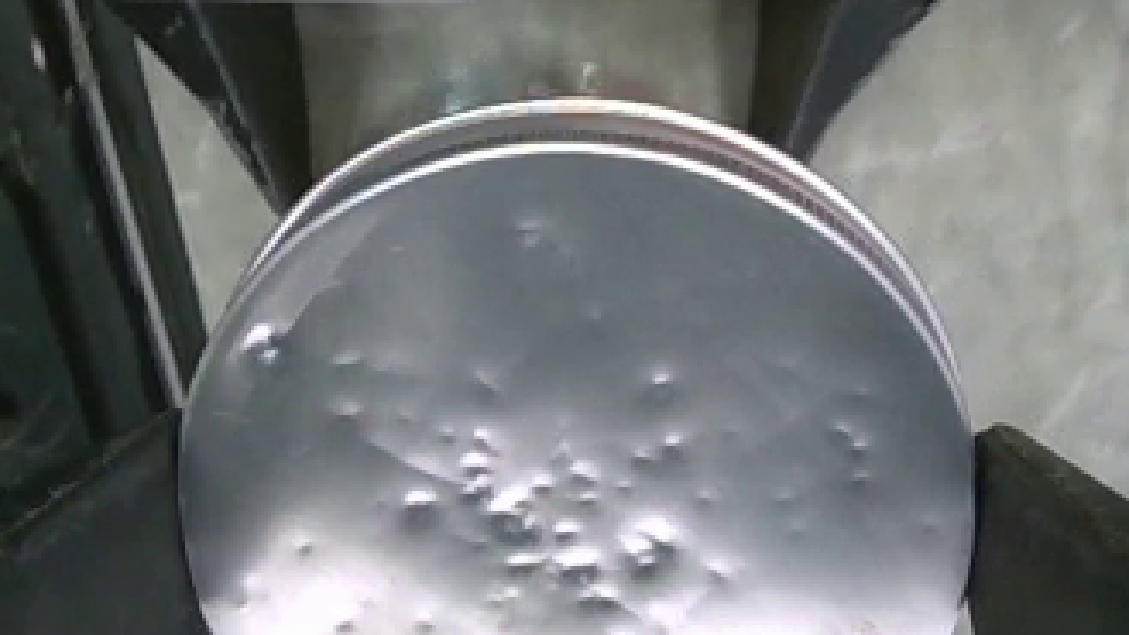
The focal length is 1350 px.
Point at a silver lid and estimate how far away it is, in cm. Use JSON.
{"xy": [578, 458], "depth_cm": 13.5}
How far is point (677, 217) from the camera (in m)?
0.127
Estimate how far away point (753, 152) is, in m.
0.134
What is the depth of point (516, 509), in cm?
13.7
